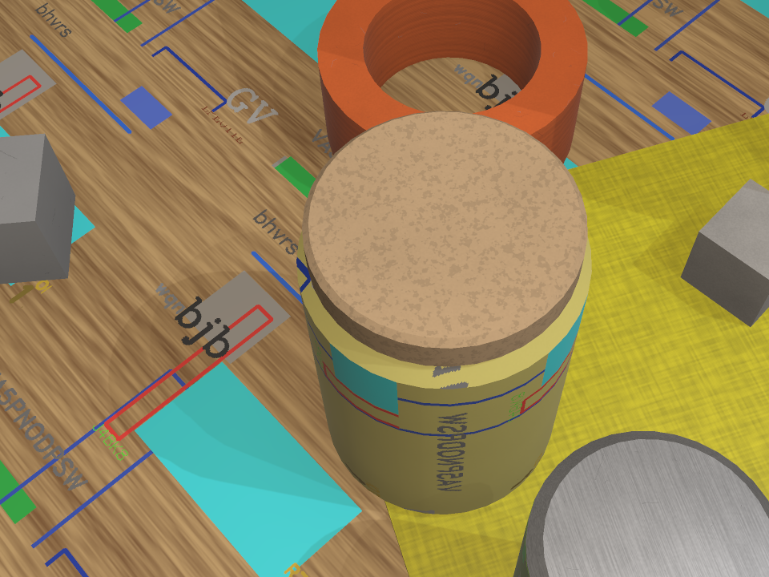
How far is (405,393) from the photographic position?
11.77 inches

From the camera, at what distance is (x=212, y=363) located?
1.414 feet

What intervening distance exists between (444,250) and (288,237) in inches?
7.06

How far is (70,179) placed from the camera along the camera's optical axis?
1.581 ft

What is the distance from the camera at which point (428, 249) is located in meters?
0.293

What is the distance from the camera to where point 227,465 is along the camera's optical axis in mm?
408

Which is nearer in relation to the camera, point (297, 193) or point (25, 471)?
point (25, 471)

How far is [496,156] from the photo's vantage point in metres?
0.308

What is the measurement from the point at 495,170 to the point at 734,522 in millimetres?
117

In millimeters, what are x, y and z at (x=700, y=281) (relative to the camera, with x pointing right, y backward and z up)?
(130, -433, 3)

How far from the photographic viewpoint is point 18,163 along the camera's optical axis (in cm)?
43.1

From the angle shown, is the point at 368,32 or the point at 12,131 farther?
the point at 12,131

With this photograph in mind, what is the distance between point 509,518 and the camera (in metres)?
0.391

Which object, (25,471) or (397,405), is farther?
(25,471)

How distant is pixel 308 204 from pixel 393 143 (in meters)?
0.032

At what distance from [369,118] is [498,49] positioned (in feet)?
0.316

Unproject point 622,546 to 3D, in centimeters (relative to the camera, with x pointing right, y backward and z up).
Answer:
(6.0, -26.2, -6.5)
